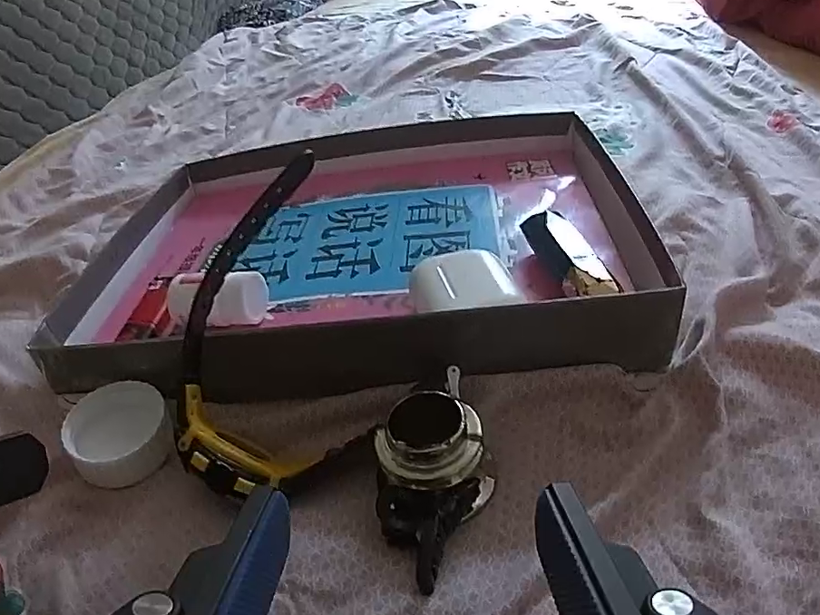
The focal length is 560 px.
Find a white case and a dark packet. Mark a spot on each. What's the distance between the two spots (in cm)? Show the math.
White case: pixel (463, 279), depth: about 23.1 cm
Dark packet: pixel (572, 252), depth: about 23.5 cm
Difference in the image plane: about 5.0 cm
Depth difference = 23.5 - 23.1 = 0.4 cm
Total distance = sqrt(difference in the image plane^2 + depth difference^2) = sqrt(5.0^2 + 0.4^2) = 5.0 cm
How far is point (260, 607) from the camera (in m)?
0.095
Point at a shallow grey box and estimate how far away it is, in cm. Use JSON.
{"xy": [386, 366], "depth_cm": 21.9}
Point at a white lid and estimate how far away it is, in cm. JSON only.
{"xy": [119, 435], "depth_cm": 20.8}
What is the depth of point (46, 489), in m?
0.205
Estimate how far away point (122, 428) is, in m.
0.211
